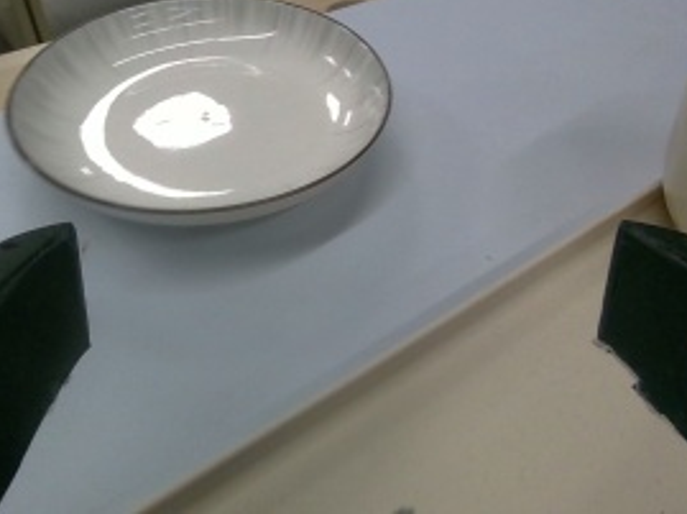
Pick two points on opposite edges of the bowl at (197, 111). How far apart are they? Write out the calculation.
Real size ≈ 17.5 cm
Edges: (6, 109), (389, 109)
Apparent size = 389 - 6 = 383 px
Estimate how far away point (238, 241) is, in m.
0.240
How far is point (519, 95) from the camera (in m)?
0.318
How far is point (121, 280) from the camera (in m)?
0.225
